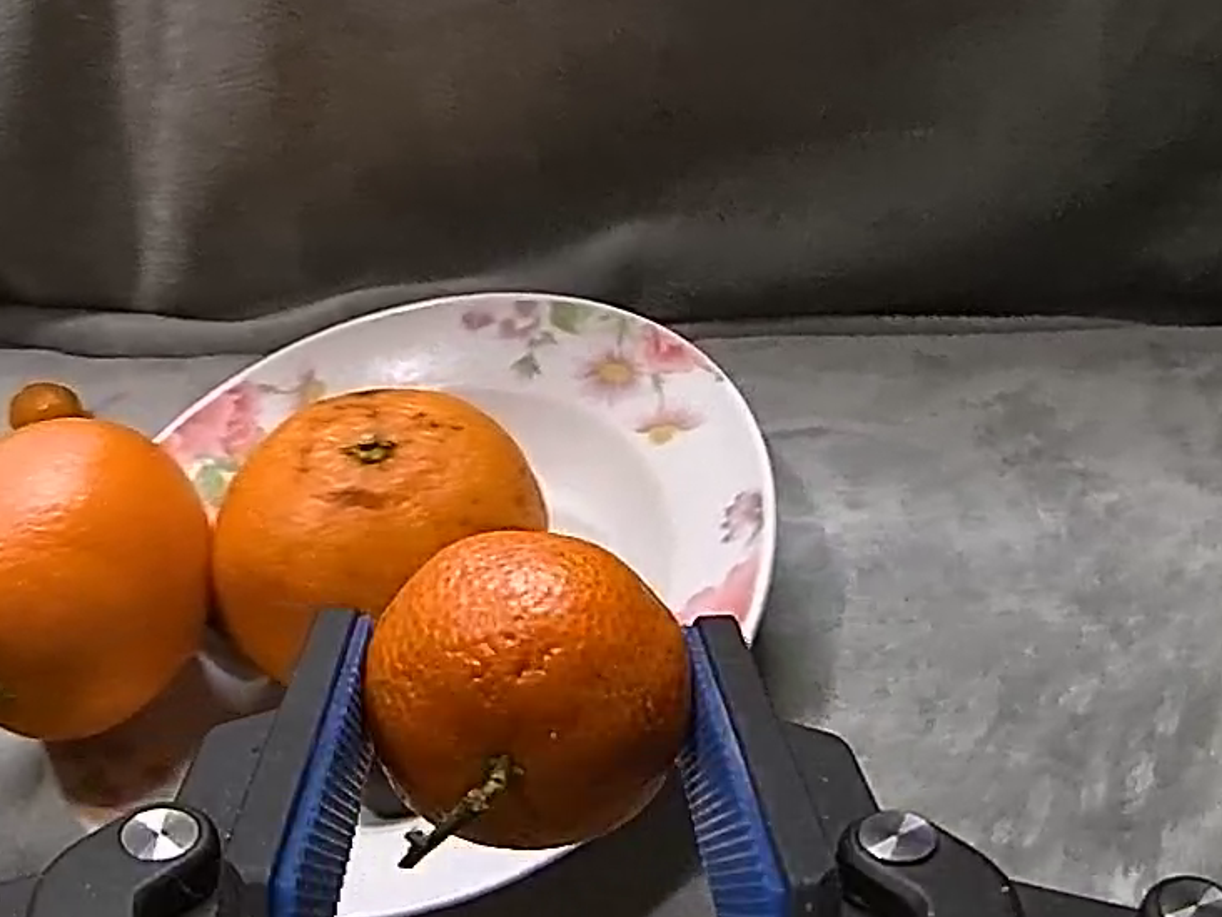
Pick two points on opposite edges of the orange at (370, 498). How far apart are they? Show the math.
Actual span ≈ 6.9 cm
Endpoints: (211, 590), (499, 425)
Span in pixels = √((499 - 211)² + (590 - 425)²) = 332 px
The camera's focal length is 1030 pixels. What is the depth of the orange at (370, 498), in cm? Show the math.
Depth = focal length × actual span / span in pixels = 1030 × 6.9 / 332 = 21.4 cm
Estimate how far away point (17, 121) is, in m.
0.332
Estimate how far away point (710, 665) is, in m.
0.105
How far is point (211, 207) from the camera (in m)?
0.337
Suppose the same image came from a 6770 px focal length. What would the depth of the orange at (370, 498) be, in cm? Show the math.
Depth = focal length × actual span / span in pixels = 6770 × 6.9 / 332 = 140.7 cm
